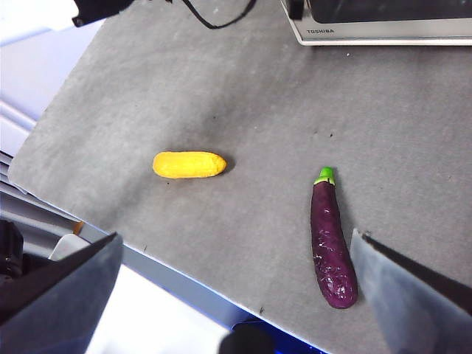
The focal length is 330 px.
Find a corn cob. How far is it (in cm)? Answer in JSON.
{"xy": [189, 164], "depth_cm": 50.1}
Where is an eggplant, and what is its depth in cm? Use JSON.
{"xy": [332, 238], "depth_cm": 36.0}
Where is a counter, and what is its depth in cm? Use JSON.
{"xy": [244, 95], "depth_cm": 56.3}
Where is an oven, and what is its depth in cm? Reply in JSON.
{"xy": [380, 21], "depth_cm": 42.0}
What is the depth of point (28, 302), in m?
0.08
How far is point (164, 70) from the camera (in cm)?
69.5
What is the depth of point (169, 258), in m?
0.49
